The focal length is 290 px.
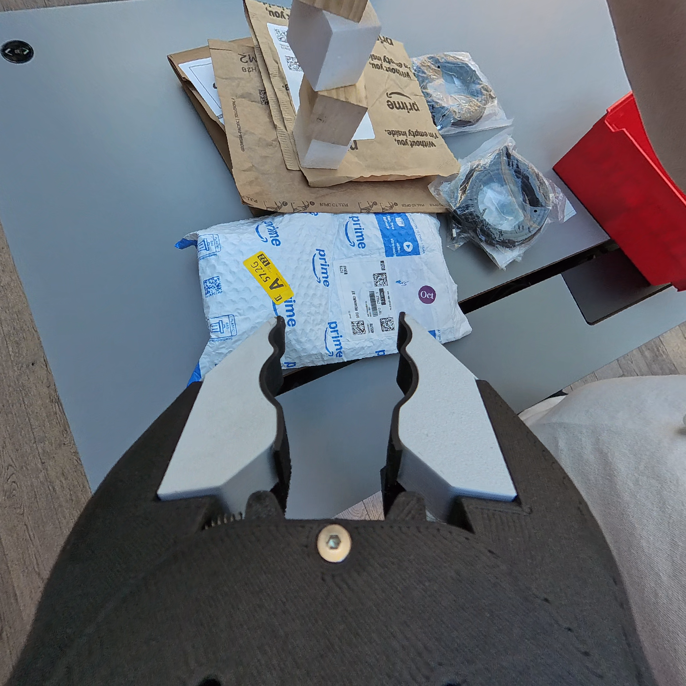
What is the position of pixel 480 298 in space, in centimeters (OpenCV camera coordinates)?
(21.4, -7.0, 44.8)

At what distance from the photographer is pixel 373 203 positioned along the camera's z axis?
1.255ft

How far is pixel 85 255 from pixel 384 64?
0.479 metres

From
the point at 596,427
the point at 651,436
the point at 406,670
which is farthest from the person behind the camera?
the point at 596,427

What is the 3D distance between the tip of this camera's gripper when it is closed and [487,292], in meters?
0.381

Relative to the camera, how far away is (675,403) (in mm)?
250

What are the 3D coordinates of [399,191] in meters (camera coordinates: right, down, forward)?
(0.080, -0.214, 0.406)

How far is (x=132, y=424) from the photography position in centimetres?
32.0

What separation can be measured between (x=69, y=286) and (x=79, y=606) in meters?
0.409

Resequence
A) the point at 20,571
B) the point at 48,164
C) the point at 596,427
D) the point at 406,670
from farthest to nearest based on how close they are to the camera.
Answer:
1. the point at 20,571
2. the point at 48,164
3. the point at 596,427
4. the point at 406,670

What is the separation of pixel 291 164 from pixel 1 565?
60.58 inches

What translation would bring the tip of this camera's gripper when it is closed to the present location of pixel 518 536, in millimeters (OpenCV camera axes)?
(34, 51, -98)

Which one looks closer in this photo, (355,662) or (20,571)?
(355,662)

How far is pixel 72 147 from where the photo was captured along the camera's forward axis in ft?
1.177

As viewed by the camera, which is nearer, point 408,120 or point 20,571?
point 408,120

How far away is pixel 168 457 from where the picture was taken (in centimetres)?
6.9

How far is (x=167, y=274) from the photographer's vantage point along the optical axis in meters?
0.353

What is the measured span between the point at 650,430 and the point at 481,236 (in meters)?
0.291

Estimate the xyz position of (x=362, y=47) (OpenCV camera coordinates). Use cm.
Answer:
(1.5, -23.6, 23.0)

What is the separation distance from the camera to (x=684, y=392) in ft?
0.838

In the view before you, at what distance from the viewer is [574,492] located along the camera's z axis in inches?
2.42

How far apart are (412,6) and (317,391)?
0.680 meters

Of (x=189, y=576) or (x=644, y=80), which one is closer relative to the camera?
(x=189, y=576)

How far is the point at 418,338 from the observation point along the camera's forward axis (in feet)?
0.369

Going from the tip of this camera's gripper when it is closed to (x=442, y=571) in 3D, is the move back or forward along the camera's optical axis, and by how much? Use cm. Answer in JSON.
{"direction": "back", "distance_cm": 10.6}

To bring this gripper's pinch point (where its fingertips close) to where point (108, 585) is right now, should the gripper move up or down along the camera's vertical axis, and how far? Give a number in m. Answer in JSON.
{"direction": "down", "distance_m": 0.055}

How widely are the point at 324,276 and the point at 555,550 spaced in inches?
12.60
